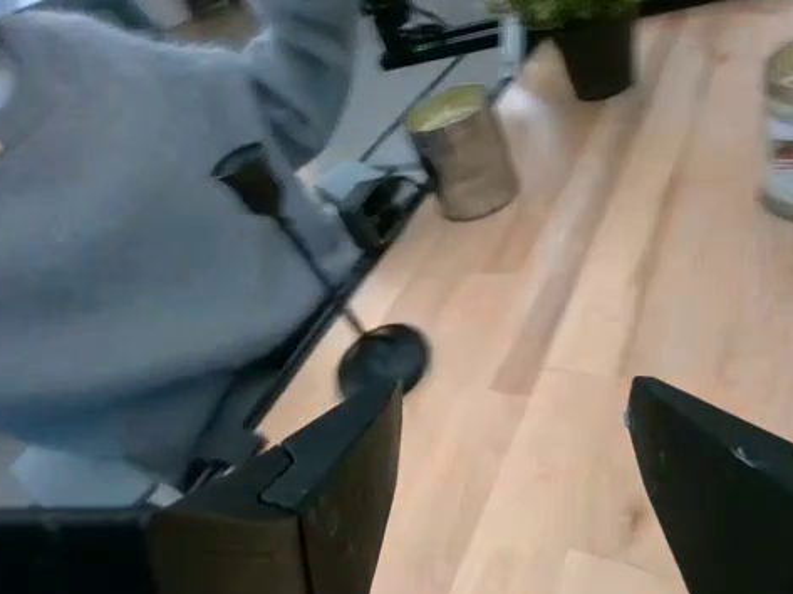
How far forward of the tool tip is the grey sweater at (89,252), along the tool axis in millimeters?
~275 mm

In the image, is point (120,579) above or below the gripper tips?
below

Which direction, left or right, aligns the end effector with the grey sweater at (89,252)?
left

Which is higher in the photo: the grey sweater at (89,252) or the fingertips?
the grey sweater at (89,252)

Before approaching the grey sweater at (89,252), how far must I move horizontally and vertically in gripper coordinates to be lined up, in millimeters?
274 mm to the left; 42 mm down

